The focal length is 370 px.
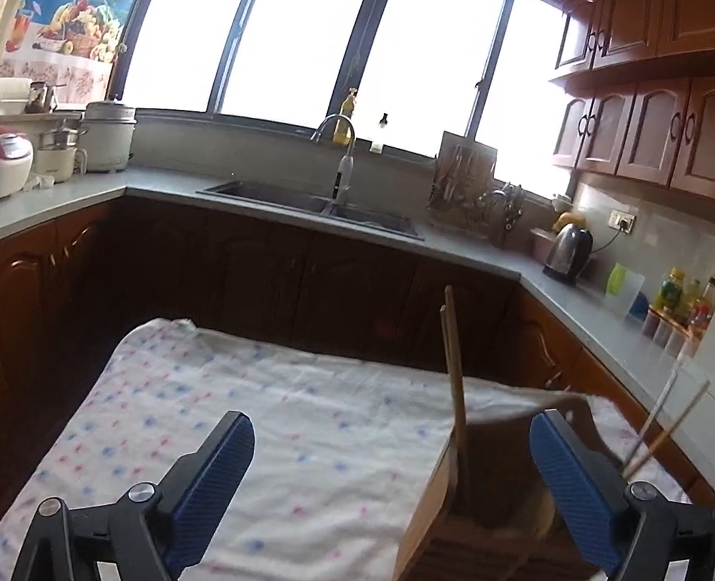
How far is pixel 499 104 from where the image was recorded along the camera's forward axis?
1441 mm

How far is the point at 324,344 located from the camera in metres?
1.182

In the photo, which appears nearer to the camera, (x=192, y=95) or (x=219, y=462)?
(x=219, y=462)

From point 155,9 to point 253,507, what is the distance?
2.071m

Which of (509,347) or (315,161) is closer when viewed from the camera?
(509,347)

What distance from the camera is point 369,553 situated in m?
0.251

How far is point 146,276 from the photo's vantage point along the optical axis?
45.16 inches

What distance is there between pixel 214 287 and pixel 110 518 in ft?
3.896

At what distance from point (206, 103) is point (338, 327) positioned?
1.259m

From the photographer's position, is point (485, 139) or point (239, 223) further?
point (485, 139)

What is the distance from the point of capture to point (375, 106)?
5.049 feet

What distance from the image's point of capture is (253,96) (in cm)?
159.5

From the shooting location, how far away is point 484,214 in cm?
148.2

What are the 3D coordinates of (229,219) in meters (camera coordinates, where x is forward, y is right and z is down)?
(1.096, -0.385, -0.211)

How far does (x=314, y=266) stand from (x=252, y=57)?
1.178 m

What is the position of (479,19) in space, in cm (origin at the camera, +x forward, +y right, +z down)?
(134.7, 52.1, -122.9)

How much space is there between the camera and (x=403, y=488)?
0.325 m
